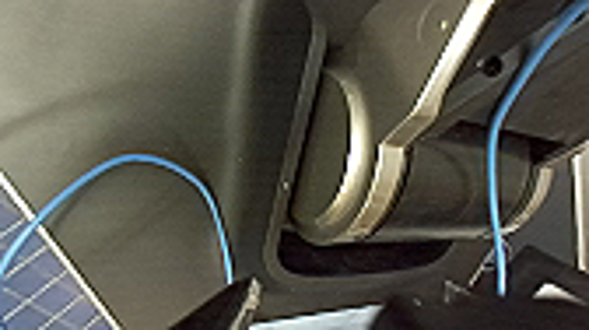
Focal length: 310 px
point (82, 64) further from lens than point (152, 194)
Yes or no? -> no
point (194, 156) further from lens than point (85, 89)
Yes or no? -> yes
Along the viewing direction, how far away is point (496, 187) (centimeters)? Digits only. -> 21.0
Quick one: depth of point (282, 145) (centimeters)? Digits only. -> 21.5
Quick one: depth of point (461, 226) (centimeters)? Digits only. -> 21.8
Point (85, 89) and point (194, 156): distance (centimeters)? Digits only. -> 7.3
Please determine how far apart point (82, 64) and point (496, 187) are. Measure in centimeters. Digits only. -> 26.8
